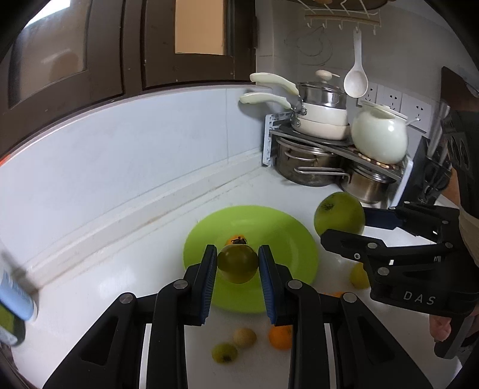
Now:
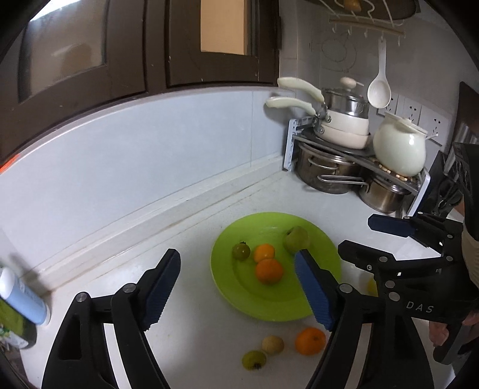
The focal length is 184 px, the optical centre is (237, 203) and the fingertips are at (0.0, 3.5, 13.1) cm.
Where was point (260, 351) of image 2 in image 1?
[230, 344]
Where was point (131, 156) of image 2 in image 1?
[111, 155]
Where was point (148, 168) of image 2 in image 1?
[127, 166]
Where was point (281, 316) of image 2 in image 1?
[252, 308]
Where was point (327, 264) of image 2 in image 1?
[303, 256]
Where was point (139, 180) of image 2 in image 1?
[118, 178]
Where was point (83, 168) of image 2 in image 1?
[67, 167]
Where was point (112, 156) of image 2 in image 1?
[92, 155]
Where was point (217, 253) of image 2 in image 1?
[191, 248]
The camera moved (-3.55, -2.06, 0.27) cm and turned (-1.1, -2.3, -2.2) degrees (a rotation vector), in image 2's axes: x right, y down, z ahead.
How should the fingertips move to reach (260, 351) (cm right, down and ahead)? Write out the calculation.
In image 1: (230, 344)
Lens distortion: too large to triangulate
Depth ≈ 16.9 cm
Right of the camera ≈ 2.8 cm
Down from the camera ≈ 18.1 cm
From the fingertips = (right, down, depth) - fingertips = (2.8, 18.1, 16.9) - (0.0, 3.5, 13.1) = (2.8, 14.6, 3.8) cm
Between the fingers? no
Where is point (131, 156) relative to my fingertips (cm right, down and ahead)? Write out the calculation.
In image 1: (111, 155)
Lens distortion: too large to triangulate
Depth ≈ 26.2 cm
Right of the camera ≈ -17.5 cm
Down from the camera ≈ -7.8 cm
From the fingertips = (right, down, depth) - fingertips = (-17.5, -7.8, 26.2) - (0.0, 3.5, 13.1) = (-17.5, -11.3, 13.1) cm
Between the fingers? no
